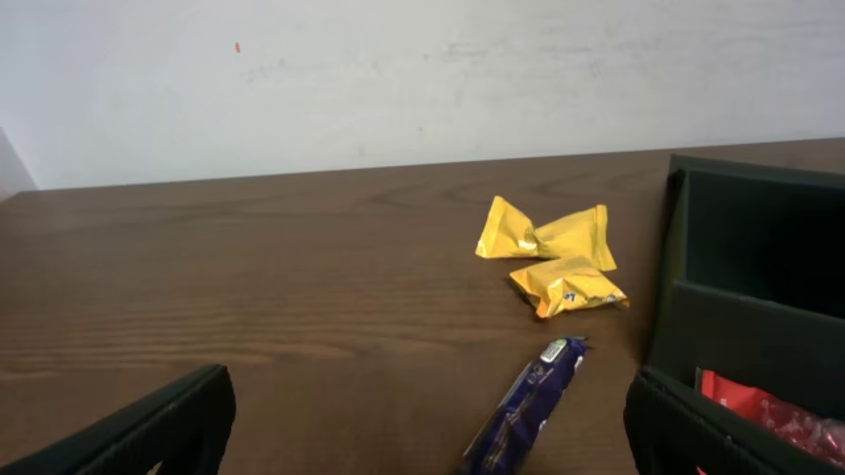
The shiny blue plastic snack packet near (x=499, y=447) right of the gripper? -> Yes.
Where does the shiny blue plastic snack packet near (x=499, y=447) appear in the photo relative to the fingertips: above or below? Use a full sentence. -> In the photo, the shiny blue plastic snack packet near (x=499, y=447) is below the fingertips.
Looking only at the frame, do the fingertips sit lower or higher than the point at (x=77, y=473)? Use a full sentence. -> The fingertips are higher in the frame.
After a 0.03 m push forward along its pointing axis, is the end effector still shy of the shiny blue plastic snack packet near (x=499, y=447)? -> Yes.
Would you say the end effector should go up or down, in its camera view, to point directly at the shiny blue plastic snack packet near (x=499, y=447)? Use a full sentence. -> To be aimed dead at the shiny blue plastic snack packet near (x=499, y=447), I should move in my camera view down.
